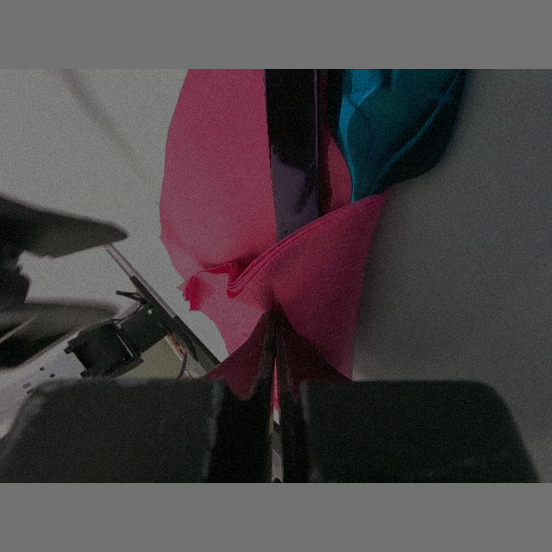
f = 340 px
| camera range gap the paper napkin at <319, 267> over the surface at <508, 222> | 4.3 centimeters. |
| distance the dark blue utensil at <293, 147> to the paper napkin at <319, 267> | 3.4 centimeters. |
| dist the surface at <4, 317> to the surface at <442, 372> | 19.3 centimeters. |
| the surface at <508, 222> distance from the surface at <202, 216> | 12.5 centimeters. |
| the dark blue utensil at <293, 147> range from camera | 7.9 centimeters. |
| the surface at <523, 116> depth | 4.5 centimeters. |
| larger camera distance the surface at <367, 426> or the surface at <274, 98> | The surface at <274, 98>. |
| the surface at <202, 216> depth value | 15.4 centimeters. |
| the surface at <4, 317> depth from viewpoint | 16.3 centimeters. |
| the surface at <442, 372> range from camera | 9.2 centimeters. |
